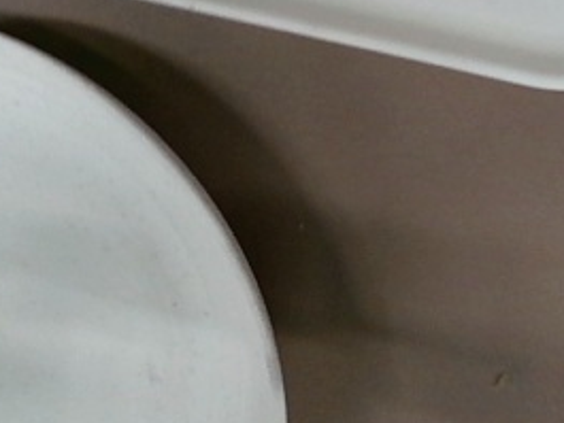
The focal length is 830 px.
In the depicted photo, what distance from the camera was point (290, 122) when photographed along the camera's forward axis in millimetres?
204

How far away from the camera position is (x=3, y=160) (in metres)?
0.230

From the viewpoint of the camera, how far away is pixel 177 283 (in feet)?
0.738

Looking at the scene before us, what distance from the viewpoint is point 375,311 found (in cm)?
21.7

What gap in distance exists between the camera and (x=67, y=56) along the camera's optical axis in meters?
0.216

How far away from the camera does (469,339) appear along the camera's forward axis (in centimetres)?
21.2

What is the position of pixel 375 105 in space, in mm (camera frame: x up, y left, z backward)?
(26, -22, -197)

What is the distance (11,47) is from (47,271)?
70 mm

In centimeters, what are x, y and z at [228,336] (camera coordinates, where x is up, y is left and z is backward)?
(-3.3, 1.4, -22.3)

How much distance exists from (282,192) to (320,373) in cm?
5.4

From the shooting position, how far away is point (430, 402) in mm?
223

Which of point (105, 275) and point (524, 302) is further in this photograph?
point (105, 275)

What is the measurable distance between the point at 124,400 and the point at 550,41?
0.158 meters

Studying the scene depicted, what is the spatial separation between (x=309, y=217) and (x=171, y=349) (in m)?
0.058

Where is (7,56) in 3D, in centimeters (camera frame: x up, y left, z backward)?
(4.0, 7.0, -20.7)

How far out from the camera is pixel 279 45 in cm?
19.8

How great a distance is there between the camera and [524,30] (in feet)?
0.573

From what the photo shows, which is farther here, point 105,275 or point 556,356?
point 105,275

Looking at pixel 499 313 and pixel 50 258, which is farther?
pixel 50 258

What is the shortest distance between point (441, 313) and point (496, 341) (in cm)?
1.5

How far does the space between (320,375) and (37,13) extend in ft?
0.406
